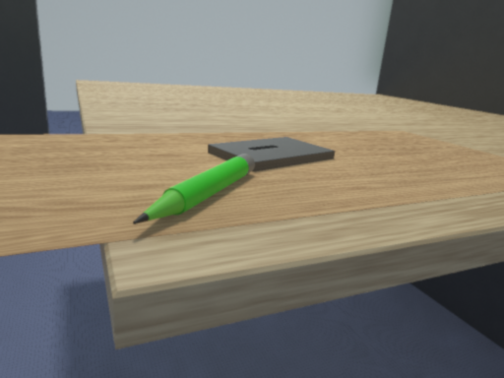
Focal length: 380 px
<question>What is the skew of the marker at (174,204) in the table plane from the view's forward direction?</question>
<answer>21 deg</answer>
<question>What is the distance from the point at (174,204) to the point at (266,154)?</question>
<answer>15.9 cm</answer>
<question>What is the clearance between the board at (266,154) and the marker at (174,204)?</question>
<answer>0.7 cm</answer>
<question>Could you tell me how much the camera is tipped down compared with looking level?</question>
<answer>19 deg</answer>
